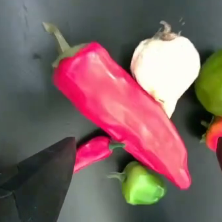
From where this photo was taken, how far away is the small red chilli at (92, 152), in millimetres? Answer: around 152 millimetres
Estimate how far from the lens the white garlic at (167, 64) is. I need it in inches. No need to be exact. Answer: around 5 inches
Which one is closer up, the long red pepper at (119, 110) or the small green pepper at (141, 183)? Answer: the long red pepper
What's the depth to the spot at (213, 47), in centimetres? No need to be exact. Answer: around 16 centimetres
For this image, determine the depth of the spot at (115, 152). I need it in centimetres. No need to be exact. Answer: around 17 centimetres
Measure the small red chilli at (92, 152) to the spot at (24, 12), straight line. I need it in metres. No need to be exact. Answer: around 0.10 metres
